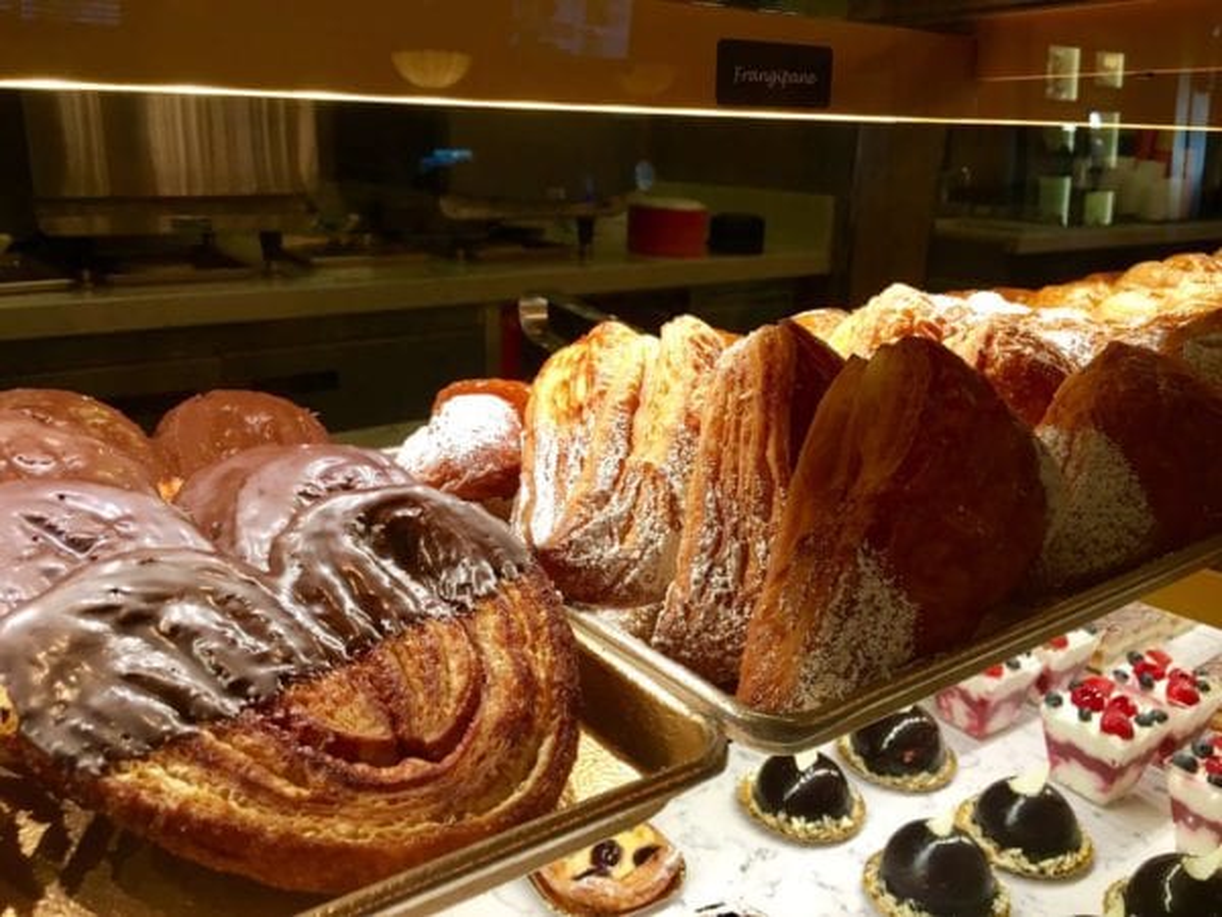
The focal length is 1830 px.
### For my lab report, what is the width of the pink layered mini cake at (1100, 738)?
Around 6.0 cm

